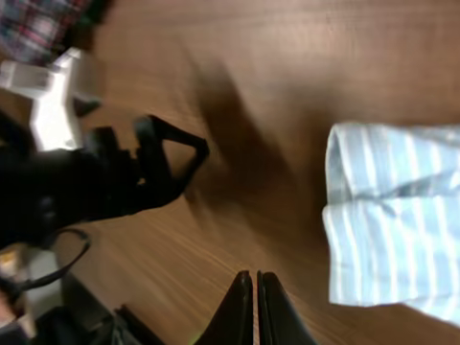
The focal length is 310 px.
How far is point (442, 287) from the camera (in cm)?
17.2
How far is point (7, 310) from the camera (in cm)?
155.1
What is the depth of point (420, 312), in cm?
21.5
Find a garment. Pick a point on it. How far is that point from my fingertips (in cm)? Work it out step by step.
Where the fingertips would meet: pixel (260, 285), depth ≈ 9.5 cm
Garment: pixel (427, 220), depth ≈ 16.7 cm
Ahead = object depth − fingertip depth = 16.7 − 9.5 = 7.2 cm
Right of the fingertips ≈ 9.0 cm
Down from the fingertips ≈ -0.8 cm
Distance = √(ahead² + right² + down²) = √(7.2² + 9.0² + (-0.8)²) = 11.6 cm
